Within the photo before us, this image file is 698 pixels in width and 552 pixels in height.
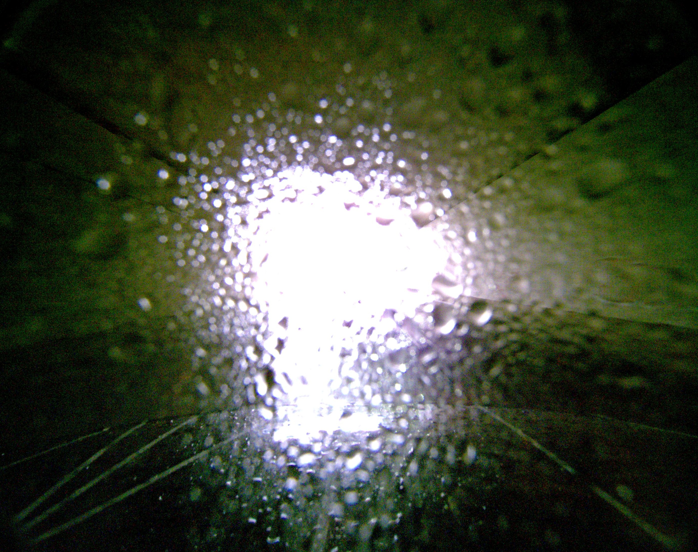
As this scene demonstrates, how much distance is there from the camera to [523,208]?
1052 cm

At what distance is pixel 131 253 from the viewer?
7.31 metres

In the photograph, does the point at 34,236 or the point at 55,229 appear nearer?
the point at 34,236

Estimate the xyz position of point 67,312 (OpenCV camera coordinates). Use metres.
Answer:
(-6.51, 0.78, 5.64)

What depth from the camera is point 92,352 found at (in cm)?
522

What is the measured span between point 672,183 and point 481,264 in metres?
8.52

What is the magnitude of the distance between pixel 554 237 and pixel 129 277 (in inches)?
558

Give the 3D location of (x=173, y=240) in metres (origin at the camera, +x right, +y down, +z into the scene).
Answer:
(-6.52, -1.42, 9.05)

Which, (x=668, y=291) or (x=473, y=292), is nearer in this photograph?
(x=668, y=291)

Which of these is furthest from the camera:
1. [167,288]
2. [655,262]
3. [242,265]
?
[242,265]

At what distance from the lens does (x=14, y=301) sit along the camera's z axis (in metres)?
4.76

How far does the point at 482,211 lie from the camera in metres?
13.9

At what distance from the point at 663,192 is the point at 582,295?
331 cm

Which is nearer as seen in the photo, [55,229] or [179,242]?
[55,229]

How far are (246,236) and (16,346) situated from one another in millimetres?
11305

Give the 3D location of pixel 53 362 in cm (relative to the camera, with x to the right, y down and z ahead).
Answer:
(-552, 155, 456)

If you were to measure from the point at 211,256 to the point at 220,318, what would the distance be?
12.0 ft

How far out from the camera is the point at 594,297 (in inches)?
297

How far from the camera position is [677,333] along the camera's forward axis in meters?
5.56

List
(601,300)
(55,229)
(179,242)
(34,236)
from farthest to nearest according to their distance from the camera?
(179,242), (601,300), (55,229), (34,236)

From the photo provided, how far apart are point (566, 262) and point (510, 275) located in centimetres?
305

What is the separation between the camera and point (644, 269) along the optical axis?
6202 millimetres

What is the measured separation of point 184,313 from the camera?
957cm
